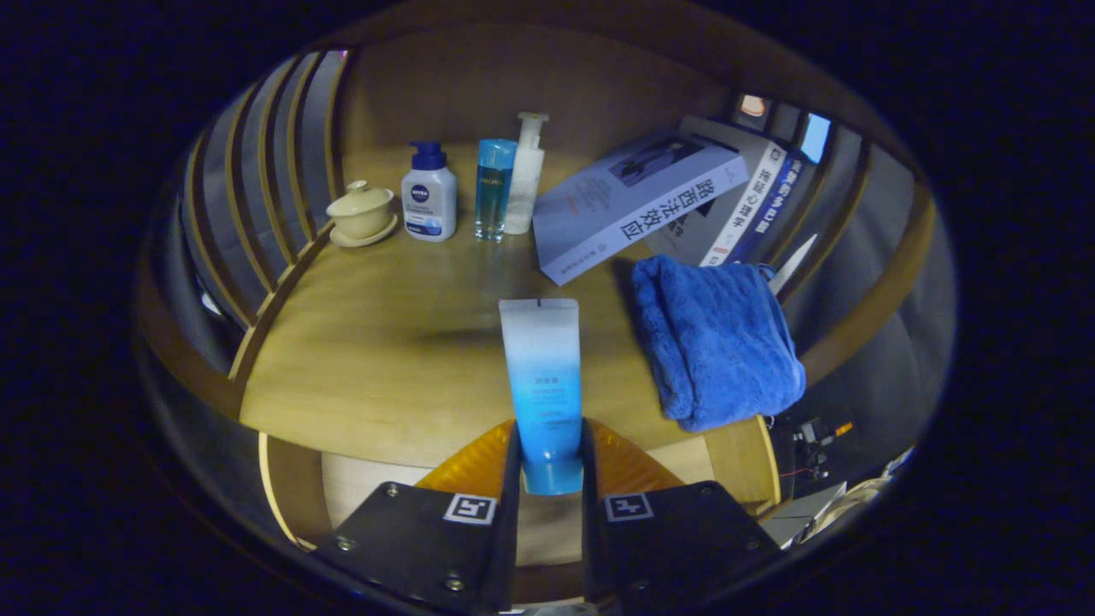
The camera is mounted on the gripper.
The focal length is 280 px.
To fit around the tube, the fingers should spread 0.03 meters.
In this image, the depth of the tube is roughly 0.12 meters.
